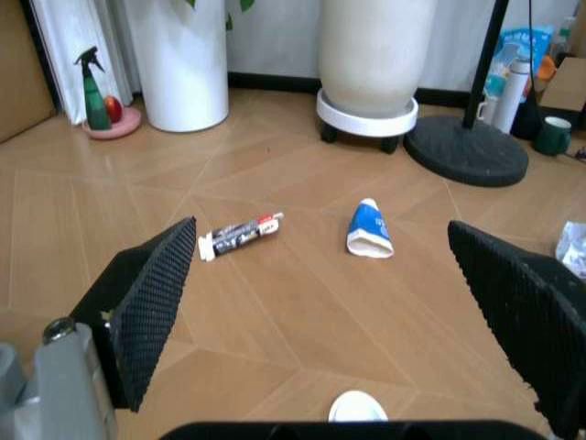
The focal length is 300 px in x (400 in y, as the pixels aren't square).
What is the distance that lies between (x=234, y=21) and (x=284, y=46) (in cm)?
26.7

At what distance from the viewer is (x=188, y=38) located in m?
1.044

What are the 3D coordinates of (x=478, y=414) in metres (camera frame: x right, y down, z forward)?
(0.309, 0.235, 0.476)

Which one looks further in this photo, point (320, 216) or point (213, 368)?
point (320, 216)

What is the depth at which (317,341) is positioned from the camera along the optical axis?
0.563 meters

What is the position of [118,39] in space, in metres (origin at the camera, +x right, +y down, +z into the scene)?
(-0.748, -0.599, 1.267)

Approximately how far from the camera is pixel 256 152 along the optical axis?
108.5cm

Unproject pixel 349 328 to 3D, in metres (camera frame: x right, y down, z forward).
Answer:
(0.118, 0.157, 0.585)

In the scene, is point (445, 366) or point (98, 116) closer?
point (445, 366)

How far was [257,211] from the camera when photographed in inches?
33.06

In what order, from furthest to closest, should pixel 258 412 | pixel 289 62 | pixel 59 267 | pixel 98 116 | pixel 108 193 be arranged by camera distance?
pixel 289 62, pixel 98 116, pixel 108 193, pixel 59 267, pixel 258 412

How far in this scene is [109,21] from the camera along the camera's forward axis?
3.859 ft

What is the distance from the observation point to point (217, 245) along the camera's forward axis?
0.705 metres

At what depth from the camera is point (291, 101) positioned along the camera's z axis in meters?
1.449

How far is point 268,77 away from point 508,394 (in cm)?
139.9

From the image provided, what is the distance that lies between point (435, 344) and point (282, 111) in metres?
1.026

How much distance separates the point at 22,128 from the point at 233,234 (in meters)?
1.056

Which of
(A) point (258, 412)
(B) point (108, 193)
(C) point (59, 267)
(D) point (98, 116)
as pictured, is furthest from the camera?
(D) point (98, 116)

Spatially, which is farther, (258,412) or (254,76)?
(254,76)

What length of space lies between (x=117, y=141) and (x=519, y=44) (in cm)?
165.0

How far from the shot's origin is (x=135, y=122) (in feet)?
3.887

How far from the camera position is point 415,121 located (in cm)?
109.4

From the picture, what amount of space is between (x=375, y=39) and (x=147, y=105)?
0.886 metres
